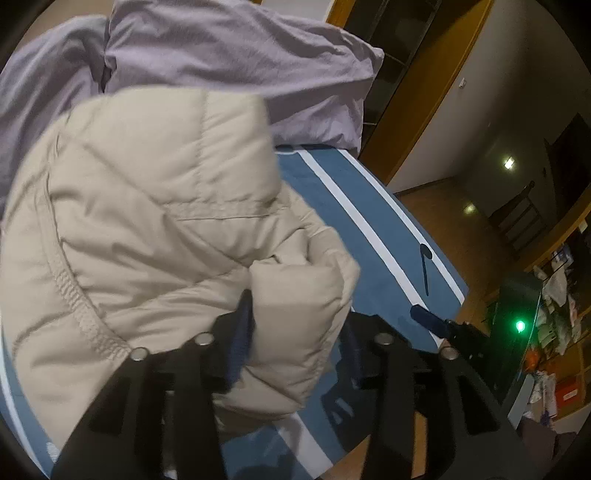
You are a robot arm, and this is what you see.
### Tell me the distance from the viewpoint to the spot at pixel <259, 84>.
32.9cm

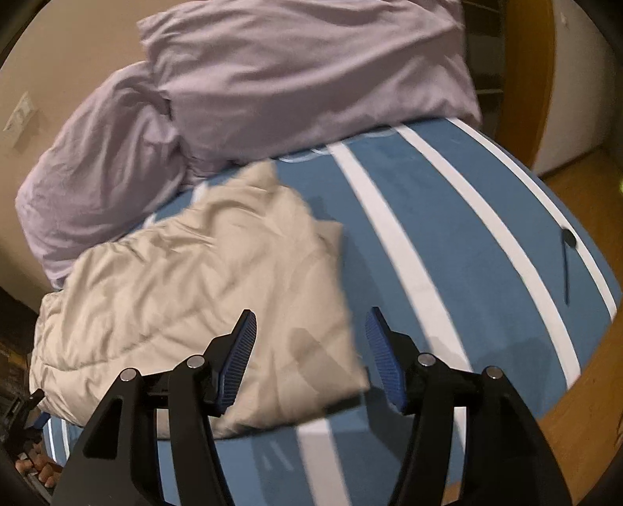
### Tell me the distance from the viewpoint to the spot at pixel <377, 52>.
30.0cm

